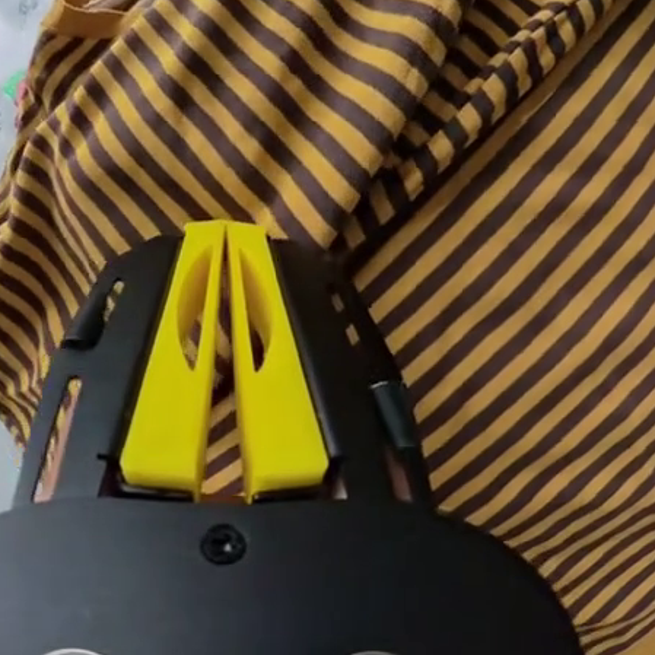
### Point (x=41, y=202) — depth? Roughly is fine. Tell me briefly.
The depth is 6 inches.

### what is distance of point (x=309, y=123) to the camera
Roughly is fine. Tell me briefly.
Roughly 5 inches from the viewpoint.

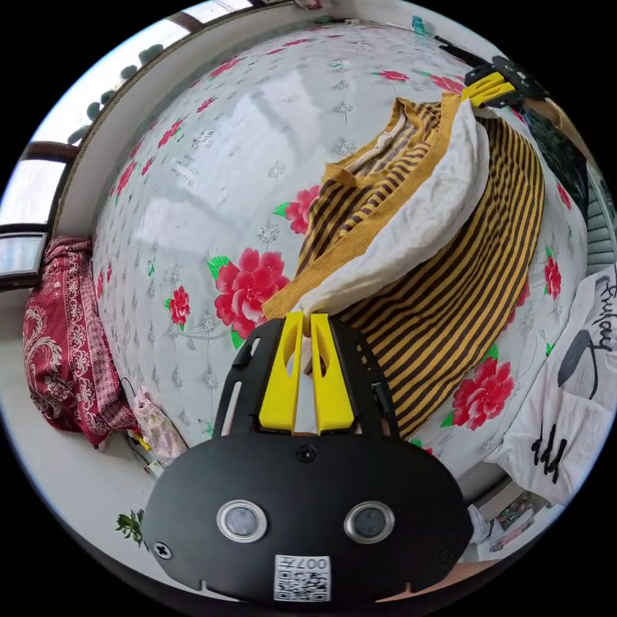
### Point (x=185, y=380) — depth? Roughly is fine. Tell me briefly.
The depth is 12 inches.

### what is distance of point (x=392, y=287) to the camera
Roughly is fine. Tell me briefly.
Roughly 7 inches from the viewpoint.

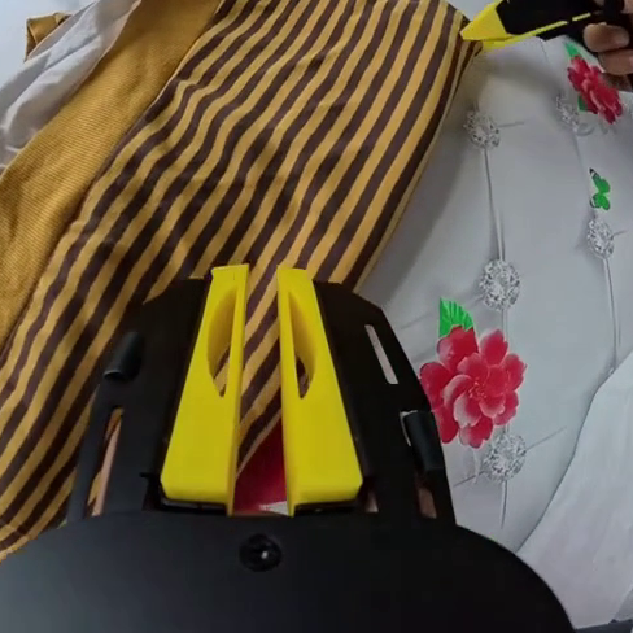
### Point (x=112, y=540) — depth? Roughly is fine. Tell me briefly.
The depth is 2 inches.

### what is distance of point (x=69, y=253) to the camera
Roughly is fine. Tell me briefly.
Roughly 6 inches from the viewpoint.

